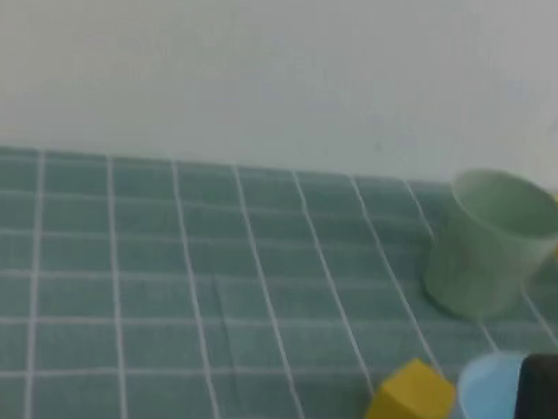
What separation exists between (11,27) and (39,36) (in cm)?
1.9

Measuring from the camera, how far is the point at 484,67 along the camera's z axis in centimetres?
66.8

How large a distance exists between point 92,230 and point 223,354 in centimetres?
13.6

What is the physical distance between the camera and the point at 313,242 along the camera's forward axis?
0.616m

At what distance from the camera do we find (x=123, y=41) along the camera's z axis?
1.953ft

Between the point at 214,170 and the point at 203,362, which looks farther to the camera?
the point at 214,170

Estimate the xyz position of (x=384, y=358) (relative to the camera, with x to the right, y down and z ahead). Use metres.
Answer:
(0.066, 0.093, 0.532)

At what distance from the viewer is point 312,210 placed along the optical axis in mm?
650

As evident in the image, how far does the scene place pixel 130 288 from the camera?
0.531 metres

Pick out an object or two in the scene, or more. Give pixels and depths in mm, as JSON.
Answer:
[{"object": "small yellow block", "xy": [409, 411], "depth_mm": 450}]

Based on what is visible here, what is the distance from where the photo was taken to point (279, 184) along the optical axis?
67.0 cm

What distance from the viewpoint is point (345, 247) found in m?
0.621

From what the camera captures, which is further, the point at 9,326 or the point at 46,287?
the point at 46,287

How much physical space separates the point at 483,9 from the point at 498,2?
12mm

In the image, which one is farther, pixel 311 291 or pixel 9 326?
pixel 311 291

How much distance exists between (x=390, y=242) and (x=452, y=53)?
154 mm

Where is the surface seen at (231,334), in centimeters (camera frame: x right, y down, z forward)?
(-2.9, 7.7, 51.7)

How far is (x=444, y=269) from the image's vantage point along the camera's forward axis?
57.1 cm
